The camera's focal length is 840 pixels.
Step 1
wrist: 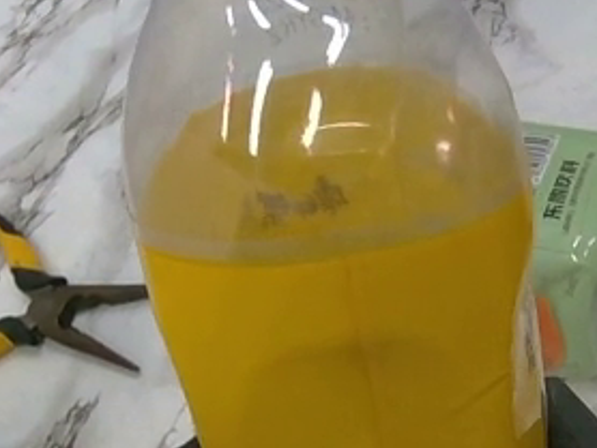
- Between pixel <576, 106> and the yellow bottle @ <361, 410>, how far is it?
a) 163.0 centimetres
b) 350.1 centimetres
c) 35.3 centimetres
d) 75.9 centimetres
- c) 35.3 centimetres
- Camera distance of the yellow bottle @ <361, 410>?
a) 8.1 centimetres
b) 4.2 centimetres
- a) 8.1 centimetres
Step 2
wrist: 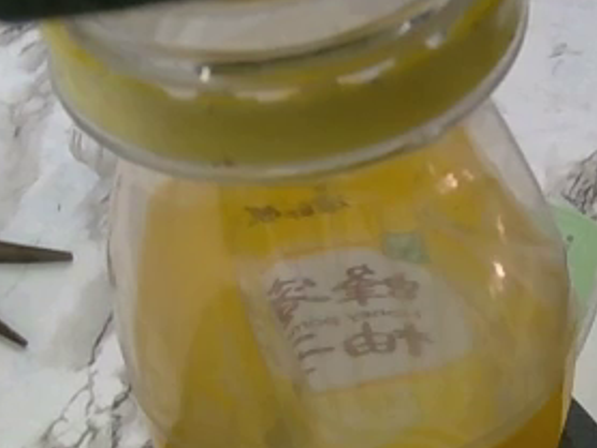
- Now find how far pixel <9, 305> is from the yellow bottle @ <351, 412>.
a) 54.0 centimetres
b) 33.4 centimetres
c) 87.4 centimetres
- b) 33.4 centimetres
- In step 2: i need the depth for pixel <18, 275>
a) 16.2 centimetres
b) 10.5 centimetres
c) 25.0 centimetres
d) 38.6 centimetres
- d) 38.6 centimetres
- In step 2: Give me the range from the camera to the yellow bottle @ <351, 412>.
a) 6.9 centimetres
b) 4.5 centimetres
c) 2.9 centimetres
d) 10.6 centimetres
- a) 6.9 centimetres
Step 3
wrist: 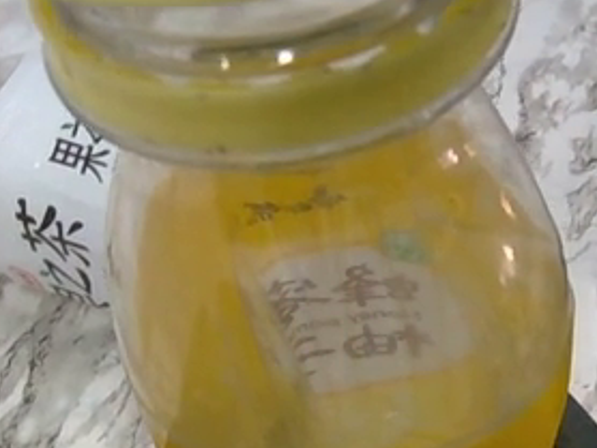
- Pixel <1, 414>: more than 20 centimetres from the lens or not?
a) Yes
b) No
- a) Yes
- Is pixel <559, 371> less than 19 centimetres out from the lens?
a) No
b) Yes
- b) Yes
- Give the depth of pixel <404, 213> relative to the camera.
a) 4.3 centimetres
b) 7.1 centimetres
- b) 7.1 centimetres
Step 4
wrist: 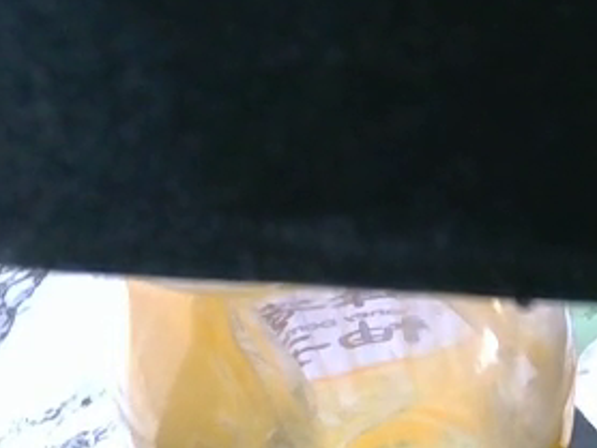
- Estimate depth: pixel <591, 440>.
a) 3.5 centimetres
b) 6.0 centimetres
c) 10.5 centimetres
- c) 10.5 centimetres
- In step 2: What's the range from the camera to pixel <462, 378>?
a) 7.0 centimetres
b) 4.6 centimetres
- a) 7.0 centimetres
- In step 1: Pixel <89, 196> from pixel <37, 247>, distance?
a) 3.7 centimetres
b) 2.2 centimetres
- a) 3.7 centimetres
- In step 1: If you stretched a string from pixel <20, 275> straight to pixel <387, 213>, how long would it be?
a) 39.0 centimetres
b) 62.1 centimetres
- a) 39.0 centimetres
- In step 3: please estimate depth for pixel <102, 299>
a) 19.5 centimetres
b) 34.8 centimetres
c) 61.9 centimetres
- b) 34.8 centimetres
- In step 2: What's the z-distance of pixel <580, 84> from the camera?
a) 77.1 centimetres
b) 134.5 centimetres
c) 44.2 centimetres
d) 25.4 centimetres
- c) 44.2 centimetres
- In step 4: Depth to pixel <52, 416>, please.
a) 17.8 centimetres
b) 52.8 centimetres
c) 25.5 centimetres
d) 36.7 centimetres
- d) 36.7 centimetres
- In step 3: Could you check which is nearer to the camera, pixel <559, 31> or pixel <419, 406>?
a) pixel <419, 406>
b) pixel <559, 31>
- a) pixel <419, 406>
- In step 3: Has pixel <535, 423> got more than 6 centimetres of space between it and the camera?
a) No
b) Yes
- b) Yes
